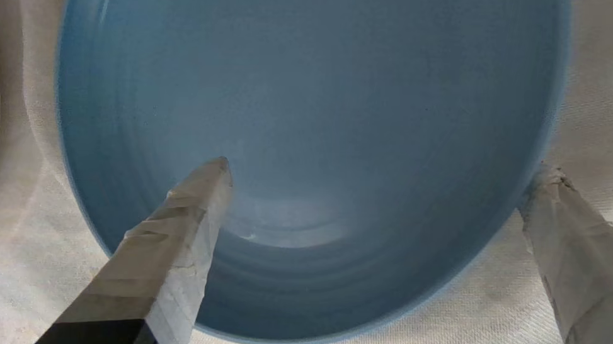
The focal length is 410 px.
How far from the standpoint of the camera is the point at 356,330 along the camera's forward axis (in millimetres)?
132

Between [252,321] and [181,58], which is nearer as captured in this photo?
[252,321]

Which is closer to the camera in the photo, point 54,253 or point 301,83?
point 301,83

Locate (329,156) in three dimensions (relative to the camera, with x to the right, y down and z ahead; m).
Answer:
(0.009, -0.006, 0.156)

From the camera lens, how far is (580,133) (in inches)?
4.39

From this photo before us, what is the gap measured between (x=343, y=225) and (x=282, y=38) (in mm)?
78

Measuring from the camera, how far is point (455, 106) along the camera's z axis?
133 mm

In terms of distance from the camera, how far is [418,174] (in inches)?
5.50

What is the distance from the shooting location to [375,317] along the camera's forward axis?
0.429 feet

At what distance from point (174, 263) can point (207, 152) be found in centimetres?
9.9

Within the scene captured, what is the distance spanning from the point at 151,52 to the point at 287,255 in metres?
0.11

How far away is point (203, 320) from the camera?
0.505 feet

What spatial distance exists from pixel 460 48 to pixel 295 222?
0.289 ft

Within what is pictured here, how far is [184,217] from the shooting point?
102 millimetres

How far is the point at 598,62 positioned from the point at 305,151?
0.10 m

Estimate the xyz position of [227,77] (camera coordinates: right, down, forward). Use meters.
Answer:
(-0.033, -0.040, 0.177)

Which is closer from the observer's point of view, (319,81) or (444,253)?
(444,253)

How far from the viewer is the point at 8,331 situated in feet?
3.24

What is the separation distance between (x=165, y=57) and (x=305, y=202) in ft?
0.31

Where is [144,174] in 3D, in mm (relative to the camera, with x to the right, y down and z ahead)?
(-72, 1, 189)

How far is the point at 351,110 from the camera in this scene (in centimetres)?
15.1

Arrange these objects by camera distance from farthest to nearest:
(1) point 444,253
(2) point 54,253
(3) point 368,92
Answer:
(2) point 54,253, (3) point 368,92, (1) point 444,253

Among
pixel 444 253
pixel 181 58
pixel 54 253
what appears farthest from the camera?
pixel 54 253
